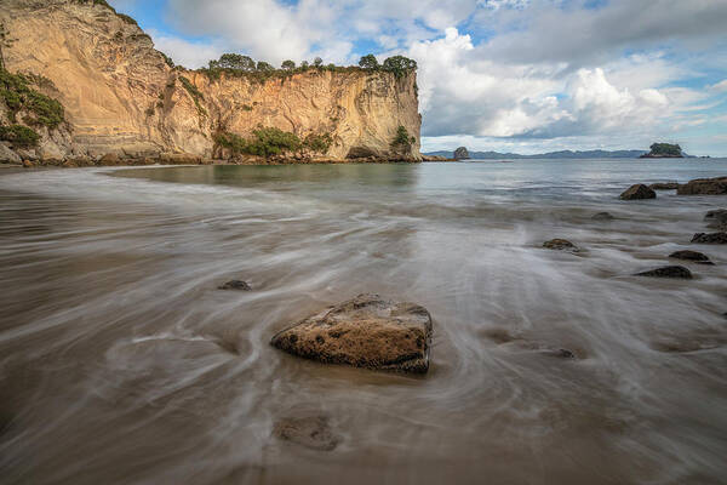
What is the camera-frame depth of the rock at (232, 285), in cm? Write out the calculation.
Edge pixels: (217, 286), (251, 288)
Actual size across the line of sight ~ 30.5 cm
Size in pixels = sqrt((251 - 217)**2 + (288 - 286)**2) = 34 px
Focal length ~ 330 px
Depth = focal length * actual size / size in pixels = 330 * 30.5 / 34 = 296.0 cm
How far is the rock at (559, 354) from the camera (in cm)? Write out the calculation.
Edge pixels: (544, 353), (574, 354)
Actual size across the line of sight ~ 17.1 cm
Size in pixels = sqrt((574 - 544)**2 + (354 - 353)**2) = 30 px
Depth = focal length * actual size / size in pixels = 330 * 17.1 / 30 = 188.1 cm
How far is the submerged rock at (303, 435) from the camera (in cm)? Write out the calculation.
Edge pixels: (277, 436), (339, 436)
Actual size across the line of sight ~ 24.1 cm
Size in pixels = 339 - 277 = 62 px
Depth = focal length * actual size / size in pixels = 330 * 24.1 / 62 = 128.3 cm
